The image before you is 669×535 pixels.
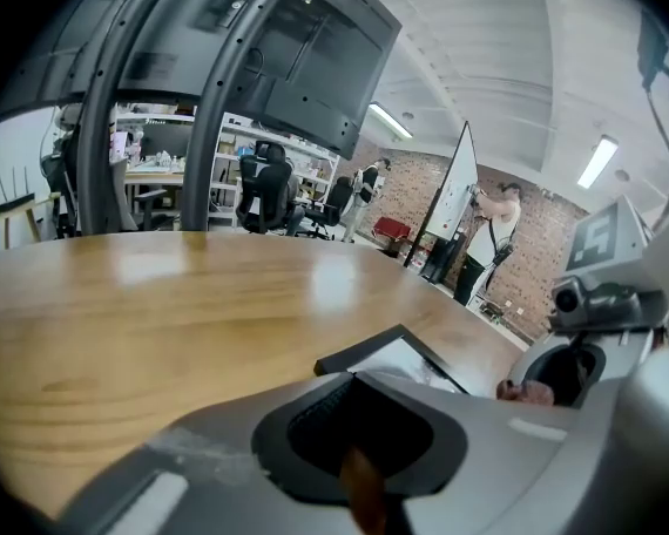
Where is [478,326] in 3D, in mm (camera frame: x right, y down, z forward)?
(274, 109, 266)

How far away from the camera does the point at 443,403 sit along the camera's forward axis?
0.183 ft

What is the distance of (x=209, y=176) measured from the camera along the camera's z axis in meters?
0.280

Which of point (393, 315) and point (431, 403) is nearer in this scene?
point (431, 403)

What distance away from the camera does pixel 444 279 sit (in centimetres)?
309.3

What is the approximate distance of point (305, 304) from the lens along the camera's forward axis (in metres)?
0.194

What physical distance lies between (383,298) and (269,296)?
163mm

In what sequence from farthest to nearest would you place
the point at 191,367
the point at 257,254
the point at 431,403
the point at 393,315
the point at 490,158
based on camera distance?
the point at 490,158 → the point at 257,254 → the point at 393,315 → the point at 191,367 → the point at 431,403

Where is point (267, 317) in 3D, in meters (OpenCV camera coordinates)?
(-0.064, 0.046, 0.159)

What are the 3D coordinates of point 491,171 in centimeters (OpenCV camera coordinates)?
(271.6, -177.2, 229.8)

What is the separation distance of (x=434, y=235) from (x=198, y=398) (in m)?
1.434

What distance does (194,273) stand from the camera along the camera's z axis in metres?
0.180

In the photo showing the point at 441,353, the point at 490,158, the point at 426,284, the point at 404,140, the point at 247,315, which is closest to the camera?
the point at 247,315

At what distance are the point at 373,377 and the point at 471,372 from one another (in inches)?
6.37

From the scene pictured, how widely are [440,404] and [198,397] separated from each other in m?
0.132

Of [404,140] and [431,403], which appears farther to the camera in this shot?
[404,140]

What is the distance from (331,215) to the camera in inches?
110.56

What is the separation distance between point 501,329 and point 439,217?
2522 mm

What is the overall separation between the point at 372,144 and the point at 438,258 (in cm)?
328.3

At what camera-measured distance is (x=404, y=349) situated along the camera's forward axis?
0.155 metres

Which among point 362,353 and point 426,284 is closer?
point 362,353

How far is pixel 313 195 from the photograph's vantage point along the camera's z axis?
3.307m

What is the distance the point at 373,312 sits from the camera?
0.713 feet
